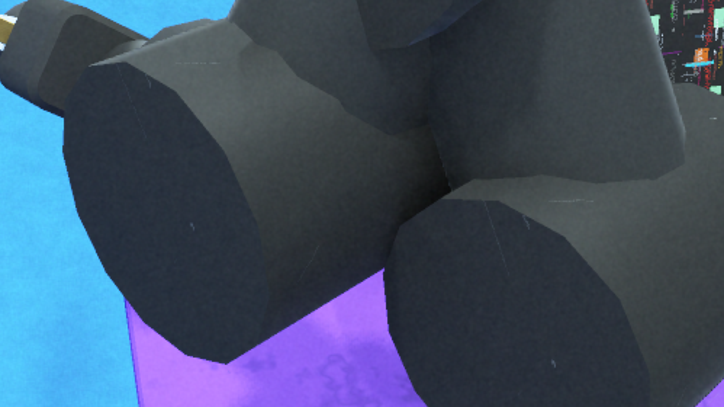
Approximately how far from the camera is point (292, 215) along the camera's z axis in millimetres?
333

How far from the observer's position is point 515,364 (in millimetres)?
353

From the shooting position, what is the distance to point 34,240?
1.780 metres

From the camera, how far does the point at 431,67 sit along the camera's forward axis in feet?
1.163

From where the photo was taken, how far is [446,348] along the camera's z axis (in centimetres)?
37.5

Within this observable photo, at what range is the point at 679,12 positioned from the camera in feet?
2.625

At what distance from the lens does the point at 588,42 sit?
0.338 meters

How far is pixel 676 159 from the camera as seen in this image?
1.168 ft

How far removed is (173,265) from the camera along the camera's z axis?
1.206 feet
